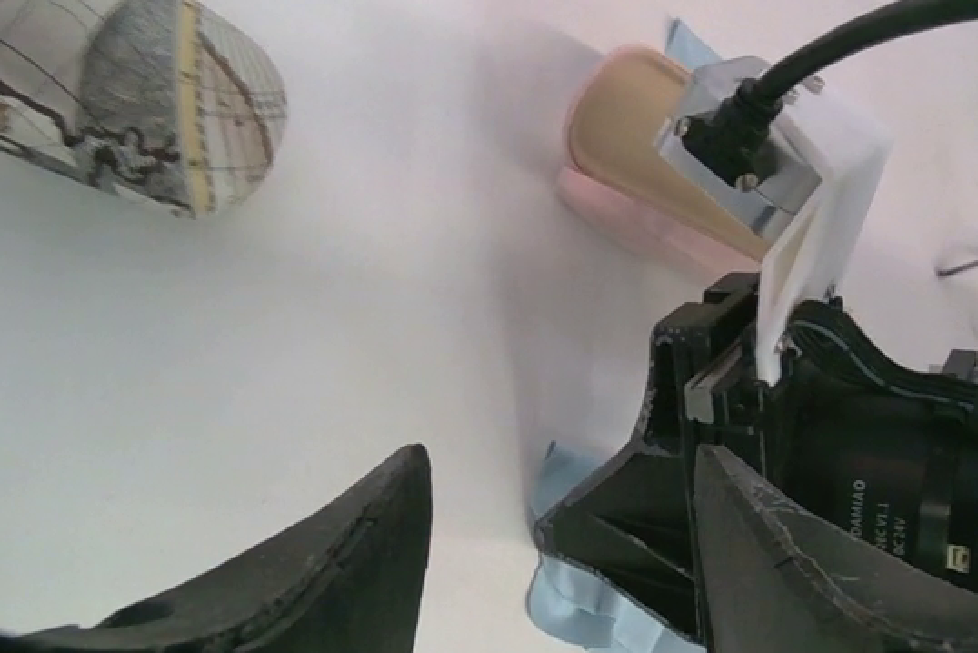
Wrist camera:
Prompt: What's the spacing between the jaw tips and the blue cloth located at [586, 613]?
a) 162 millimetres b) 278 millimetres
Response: a) 162 millimetres

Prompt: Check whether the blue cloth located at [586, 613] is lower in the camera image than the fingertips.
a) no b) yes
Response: b) yes

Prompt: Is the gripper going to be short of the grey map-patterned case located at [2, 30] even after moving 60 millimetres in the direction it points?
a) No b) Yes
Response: b) Yes

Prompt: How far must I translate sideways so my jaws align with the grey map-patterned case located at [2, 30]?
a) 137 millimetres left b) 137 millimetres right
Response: a) 137 millimetres left

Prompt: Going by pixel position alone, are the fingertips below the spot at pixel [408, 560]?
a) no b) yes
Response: a) no

